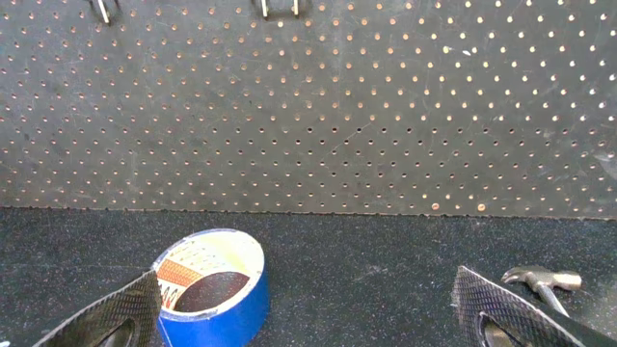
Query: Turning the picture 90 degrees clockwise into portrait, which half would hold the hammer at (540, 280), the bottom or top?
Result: Bottom
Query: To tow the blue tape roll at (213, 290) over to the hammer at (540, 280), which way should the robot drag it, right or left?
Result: Right
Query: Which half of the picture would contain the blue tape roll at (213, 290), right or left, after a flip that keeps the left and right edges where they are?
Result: Left
